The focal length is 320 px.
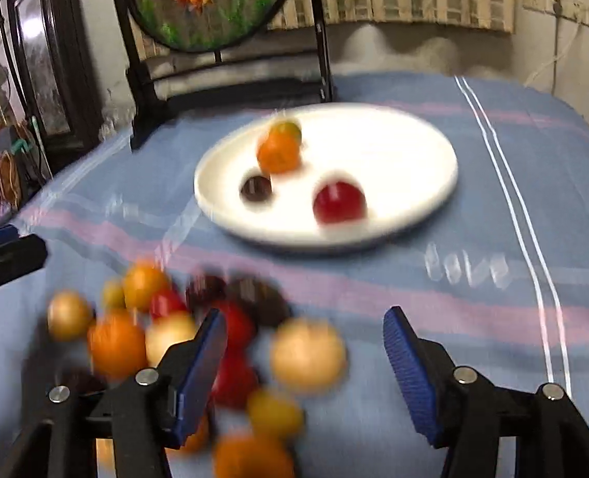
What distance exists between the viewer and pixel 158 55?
3.391ft

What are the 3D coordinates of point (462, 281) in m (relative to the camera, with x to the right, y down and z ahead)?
(0.114, 0.030, 0.195)

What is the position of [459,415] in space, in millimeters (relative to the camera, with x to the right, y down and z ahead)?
(40, 44, 62)

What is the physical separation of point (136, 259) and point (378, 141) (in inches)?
11.21

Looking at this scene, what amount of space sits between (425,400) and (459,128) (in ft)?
1.196

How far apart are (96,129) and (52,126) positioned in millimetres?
349

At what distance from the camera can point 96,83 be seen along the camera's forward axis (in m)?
1.289

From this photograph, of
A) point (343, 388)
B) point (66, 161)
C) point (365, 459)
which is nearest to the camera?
point (365, 459)

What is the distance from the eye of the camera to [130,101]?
4.315ft

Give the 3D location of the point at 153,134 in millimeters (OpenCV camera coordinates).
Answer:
(-264, -191, 528)

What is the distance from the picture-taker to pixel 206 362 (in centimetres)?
9.1

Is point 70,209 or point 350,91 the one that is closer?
point 70,209

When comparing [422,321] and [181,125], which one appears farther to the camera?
[181,125]

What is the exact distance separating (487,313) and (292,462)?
0.479 feet

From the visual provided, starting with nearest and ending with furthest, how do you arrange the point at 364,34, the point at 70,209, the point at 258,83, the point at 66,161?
the point at 70,209 < the point at 258,83 < the point at 364,34 < the point at 66,161

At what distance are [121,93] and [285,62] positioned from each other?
0.891 meters

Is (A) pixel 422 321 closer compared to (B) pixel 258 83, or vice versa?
(A) pixel 422 321

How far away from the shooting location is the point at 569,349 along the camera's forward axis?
0.132 metres

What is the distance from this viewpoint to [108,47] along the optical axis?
45.38 inches

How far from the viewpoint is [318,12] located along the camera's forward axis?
0.365 m

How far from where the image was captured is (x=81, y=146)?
4.334 feet

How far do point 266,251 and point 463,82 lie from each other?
47.5cm

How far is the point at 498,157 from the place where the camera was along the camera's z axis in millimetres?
286
